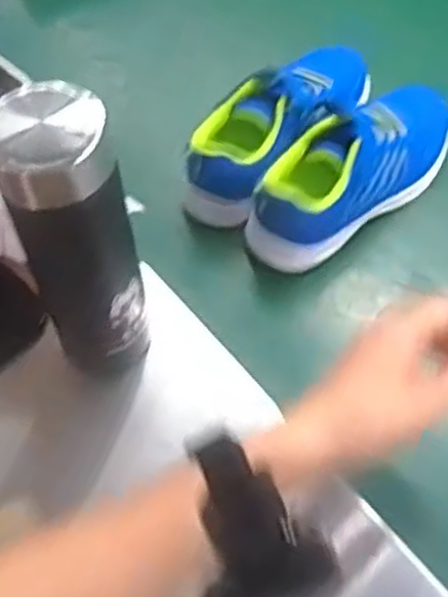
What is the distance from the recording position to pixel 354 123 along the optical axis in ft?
1.867

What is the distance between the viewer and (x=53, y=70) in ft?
2.478

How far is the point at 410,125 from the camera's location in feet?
2.017

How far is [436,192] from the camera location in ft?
2.123

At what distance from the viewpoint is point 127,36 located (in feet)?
2.570

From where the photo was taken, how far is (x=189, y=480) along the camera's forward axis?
1.229ft

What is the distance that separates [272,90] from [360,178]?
110mm

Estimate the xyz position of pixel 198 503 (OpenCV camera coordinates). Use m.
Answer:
(-0.010, 0.092, 0.375)

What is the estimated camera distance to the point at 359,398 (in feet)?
1.268

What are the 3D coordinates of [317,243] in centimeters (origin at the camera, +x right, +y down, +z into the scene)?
(7.4, -4.5, 59.0)

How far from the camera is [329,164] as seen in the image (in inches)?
22.95

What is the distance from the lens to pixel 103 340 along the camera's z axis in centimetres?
51.1

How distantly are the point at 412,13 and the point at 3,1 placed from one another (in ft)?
1.441

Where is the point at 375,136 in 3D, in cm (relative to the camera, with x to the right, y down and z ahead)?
(12.1, -12.9, 57.9)

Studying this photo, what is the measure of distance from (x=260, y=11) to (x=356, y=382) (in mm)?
519
